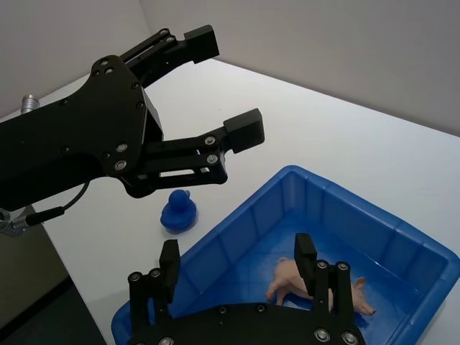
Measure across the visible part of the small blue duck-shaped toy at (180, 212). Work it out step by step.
Physical span ≈ 4.6 cm
Endpoints: (162, 212), (197, 212)
Span in the image = 197 − 162 = 35 px
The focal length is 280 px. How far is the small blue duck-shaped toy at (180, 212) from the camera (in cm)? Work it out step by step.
Depth = focal length × physical span / span in the image = 280 × 4.6 / 35 = 36.8 cm
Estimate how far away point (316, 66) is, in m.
0.52
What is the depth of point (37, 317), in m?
1.04
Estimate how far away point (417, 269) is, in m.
0.25
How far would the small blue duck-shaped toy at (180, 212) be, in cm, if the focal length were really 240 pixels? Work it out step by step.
Depth = focal length × physical span / span in the image = 240 × 4.6 / 35 = 31.5 cm
